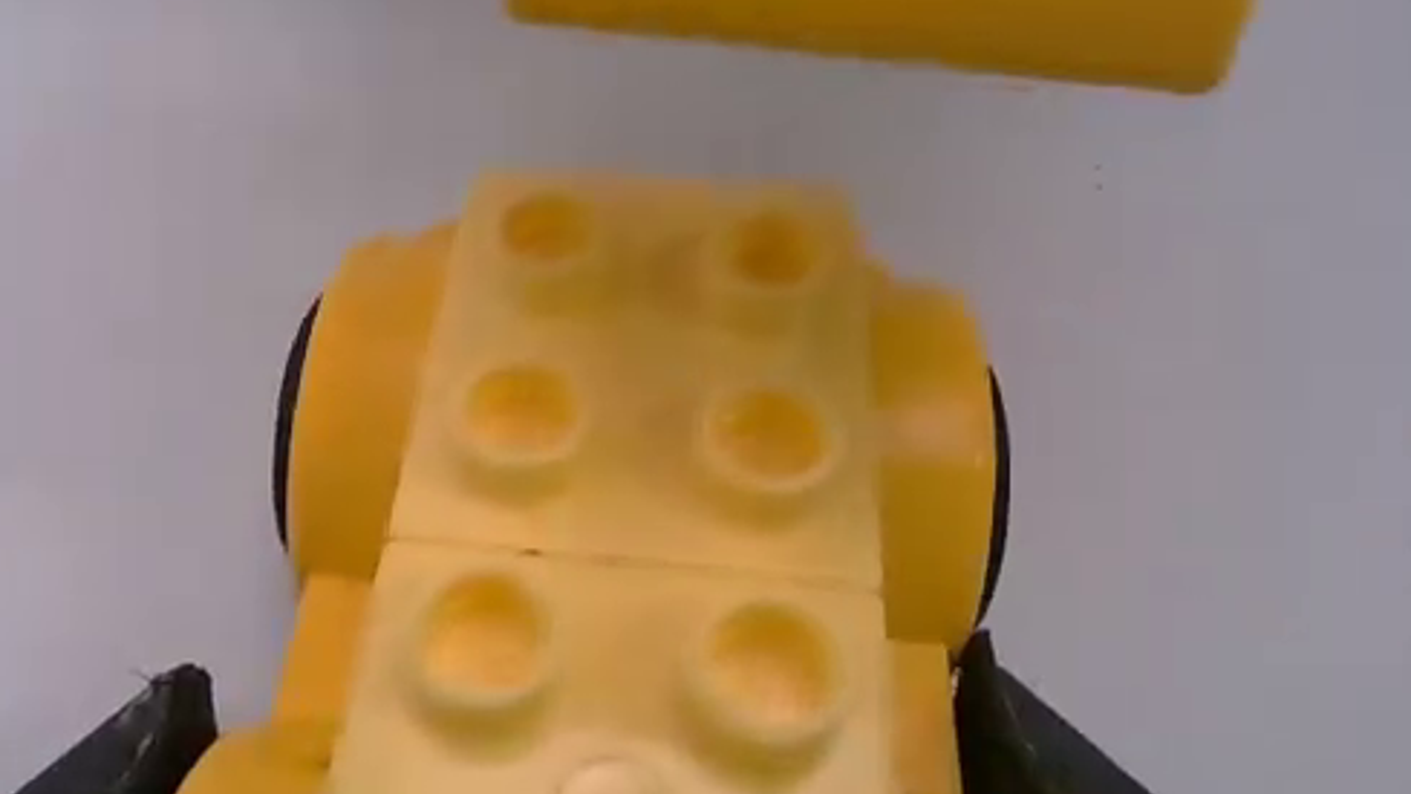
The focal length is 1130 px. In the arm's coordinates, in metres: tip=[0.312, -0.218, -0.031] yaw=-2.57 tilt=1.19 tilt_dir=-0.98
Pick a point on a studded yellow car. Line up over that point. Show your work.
Studded yellow car: at (613, 622)
Going straight down, the gripper lands at: (555, 737)
Gap right in the picture ≈ 0.005 m
Gap up in the picture ≈ -0.007 m (as if seen from straight overhead; perspective puts the point's pixel above the landing spot)
Picture right, in the arm's axes = (cos(yaw), sin(yaw)) = (cos(-2.57), sin(-2.57)) = (-0.841, -0.541)
Picture up, in the arm's axes = (-sin(yaw), cos(yaw)) = (0.541, -0.841)
Move = gap right × picture right + gap up × picture up = 0.005 × (-0.841, -0.541) + (-0.007) × (0.541, -0.841) = (-0.008, 0.003) m
Goal = tip + move = (0.312, -0.218) + (-0.008, 0.003) = (0.304, -0.215) m
Length of the move = √((-0.008)² + 0.003²) = 0.009 m
Lined up before the move (within 0.02 m)? 0.009 < 0.02, so yes
